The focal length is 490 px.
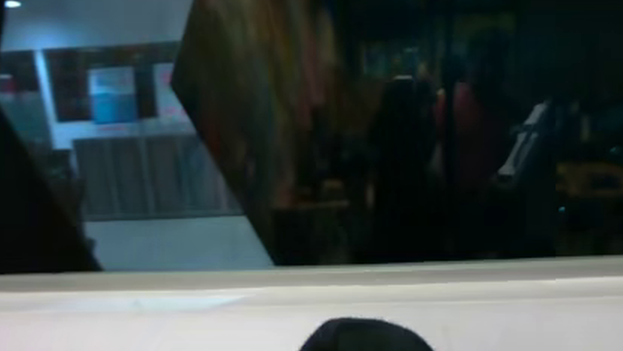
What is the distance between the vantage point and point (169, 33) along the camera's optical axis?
1.813 feet

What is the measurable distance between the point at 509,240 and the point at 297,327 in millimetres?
261

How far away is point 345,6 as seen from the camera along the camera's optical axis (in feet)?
1.701

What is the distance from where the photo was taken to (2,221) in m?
0.622

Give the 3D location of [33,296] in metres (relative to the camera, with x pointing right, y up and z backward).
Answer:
(-0.320, -0.141, -0.592)

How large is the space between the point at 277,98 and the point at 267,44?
0.057 metres

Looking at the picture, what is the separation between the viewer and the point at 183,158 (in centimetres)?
57.5

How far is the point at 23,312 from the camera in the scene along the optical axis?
59.3 centimetres

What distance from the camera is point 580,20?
1.590 feet

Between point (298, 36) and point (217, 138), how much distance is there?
0.143 meters

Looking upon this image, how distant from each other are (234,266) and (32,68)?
1.025 ft

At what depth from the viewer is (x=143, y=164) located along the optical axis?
58.3 centimetres

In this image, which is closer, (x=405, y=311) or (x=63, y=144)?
(x=405, y=311)

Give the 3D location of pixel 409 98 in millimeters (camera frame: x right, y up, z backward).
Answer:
(107, 83, -524)

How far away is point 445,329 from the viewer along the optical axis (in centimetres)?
51.5

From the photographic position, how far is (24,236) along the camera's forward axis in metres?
0.621

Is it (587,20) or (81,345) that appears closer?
(587,20)

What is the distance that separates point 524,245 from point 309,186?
255 mm

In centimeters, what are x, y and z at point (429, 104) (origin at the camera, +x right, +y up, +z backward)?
(12.8, 7.7, -52.2)

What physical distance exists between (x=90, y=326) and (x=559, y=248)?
548 millimetres

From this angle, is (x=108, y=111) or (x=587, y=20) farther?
(x=108, y=111)
